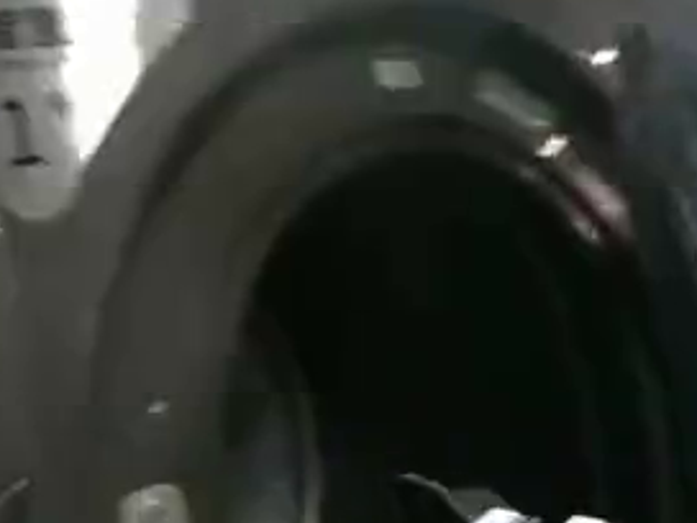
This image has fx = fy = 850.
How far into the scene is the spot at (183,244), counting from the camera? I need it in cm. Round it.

The camera is separated from the spot at (183,244) by 42 cm.

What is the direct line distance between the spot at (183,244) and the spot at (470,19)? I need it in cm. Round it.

Taking depth into account, the spot at (183,244) and the spot at (470,19) are 26 cm apart.

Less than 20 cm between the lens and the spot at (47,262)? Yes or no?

no

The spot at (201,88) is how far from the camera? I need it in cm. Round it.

From the viewpoint of this photo, the spot at (201,88) is 42 cm away.

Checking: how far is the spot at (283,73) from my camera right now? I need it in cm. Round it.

The spot at (283,73) is at a depth of 47 cm.

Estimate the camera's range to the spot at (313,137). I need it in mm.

The distance from the camera to the spot at (313,137) is 487 mm.

